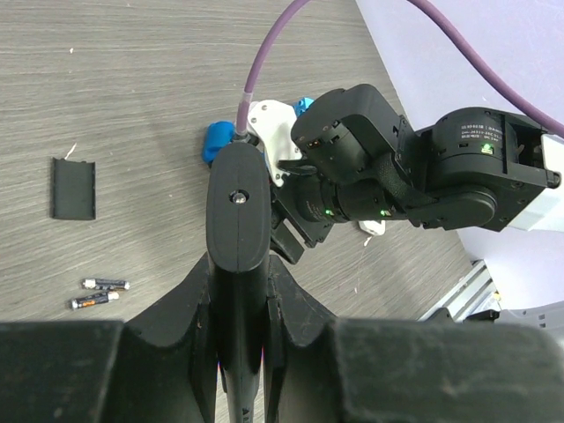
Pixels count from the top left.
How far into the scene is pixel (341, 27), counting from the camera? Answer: 76.6 cm
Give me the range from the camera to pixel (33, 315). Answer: 31.0 cm
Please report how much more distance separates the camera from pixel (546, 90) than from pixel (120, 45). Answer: 24.8 cm
